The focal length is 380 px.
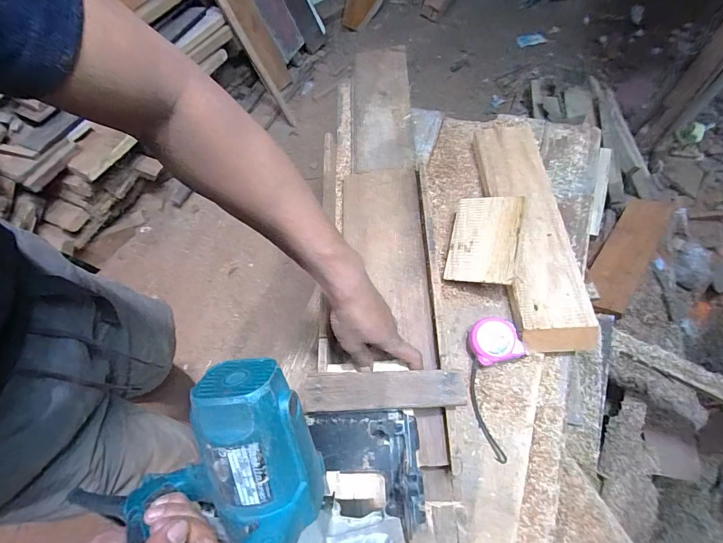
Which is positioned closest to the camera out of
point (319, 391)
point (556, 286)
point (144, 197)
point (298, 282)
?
point (319, 391)

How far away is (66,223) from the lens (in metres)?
1.229

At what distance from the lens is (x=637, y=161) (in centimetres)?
126.1

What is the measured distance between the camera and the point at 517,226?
59.2 centimetres

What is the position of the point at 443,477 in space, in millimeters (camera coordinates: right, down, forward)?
(99, 250, 460)

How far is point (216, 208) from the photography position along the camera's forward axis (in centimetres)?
150.9

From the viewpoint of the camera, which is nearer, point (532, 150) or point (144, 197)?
point (532, 150)

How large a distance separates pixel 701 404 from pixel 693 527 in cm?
49.0

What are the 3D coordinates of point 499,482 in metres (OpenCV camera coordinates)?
(0.178, 0.271, 0.490)

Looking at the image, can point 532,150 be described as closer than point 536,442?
No

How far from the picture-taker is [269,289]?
1.345 meters

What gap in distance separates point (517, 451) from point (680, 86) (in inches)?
45.68

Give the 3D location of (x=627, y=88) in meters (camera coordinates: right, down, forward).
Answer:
(1.074, -0.740, 1.540)

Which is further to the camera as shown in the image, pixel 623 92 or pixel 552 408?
pixel 623 92

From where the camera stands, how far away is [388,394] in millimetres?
450

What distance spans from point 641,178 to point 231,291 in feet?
4.682

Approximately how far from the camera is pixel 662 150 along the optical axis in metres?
1.385

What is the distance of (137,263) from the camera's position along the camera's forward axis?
1427 mm

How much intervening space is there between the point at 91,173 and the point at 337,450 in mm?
1203

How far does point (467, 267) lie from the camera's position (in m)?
0.601

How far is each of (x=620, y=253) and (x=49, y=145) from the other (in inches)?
67.45

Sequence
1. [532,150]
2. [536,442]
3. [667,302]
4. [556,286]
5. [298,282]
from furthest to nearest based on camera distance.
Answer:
[298,282]
[667,302]
[532,150]
[556,286]
[536,442]

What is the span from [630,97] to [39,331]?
198.8 centimetres
